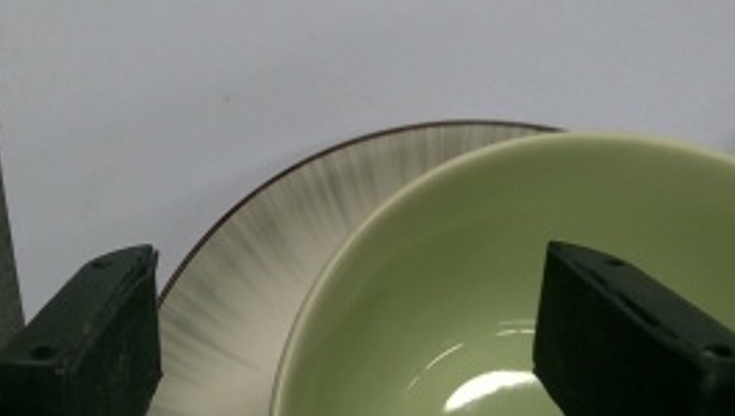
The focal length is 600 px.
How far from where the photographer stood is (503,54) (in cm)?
23.2

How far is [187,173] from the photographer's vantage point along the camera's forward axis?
199 mm

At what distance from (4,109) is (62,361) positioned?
0.184m

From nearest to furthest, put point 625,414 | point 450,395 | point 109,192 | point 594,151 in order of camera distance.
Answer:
point 625,414
point 594,151
point 450,395
point 109,192

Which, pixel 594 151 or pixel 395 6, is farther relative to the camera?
pixel 395 6

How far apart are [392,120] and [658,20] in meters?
0.110

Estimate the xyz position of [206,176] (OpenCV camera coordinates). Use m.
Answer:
(-0.054, -0.011, 0.199)

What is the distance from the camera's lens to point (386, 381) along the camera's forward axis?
0.509 feet

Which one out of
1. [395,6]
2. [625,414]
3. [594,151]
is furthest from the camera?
[395,6]

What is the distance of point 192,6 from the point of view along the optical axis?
9.28 inches

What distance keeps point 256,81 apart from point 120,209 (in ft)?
0.223

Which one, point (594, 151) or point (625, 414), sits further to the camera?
point (594, 151)

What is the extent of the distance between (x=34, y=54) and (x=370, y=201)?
14.7cm

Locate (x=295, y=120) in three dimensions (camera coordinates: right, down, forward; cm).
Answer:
(-2.6, -3.0, 21.2)

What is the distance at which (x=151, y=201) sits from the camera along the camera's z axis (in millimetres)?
193

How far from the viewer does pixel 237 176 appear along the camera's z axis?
20.0cm

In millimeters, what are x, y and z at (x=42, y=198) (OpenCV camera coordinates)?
(-109, -4, 190)

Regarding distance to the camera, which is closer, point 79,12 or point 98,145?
point 98,145

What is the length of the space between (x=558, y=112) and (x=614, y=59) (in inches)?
1.29

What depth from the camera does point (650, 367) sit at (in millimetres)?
77

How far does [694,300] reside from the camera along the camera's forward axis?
0.146 meters

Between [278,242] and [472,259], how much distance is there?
0.053m

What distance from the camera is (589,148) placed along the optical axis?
0.124 meters
